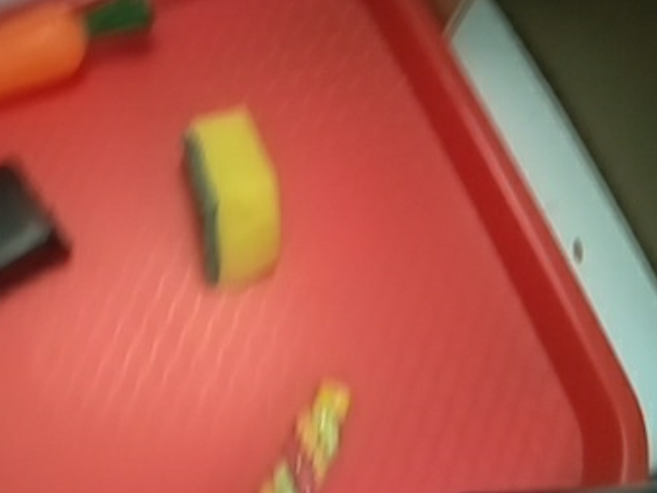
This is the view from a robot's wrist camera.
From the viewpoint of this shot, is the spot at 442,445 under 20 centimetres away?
nope
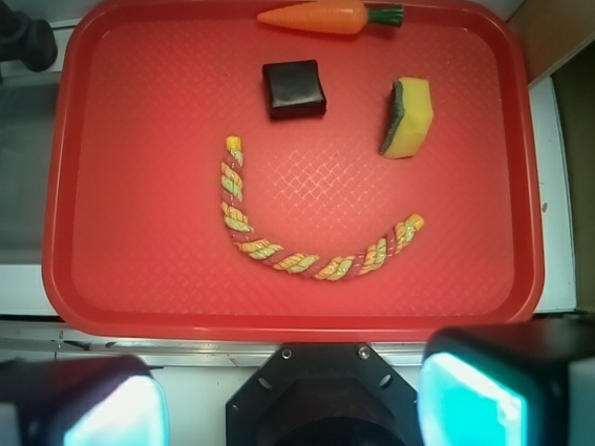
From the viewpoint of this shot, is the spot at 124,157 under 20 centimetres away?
nope
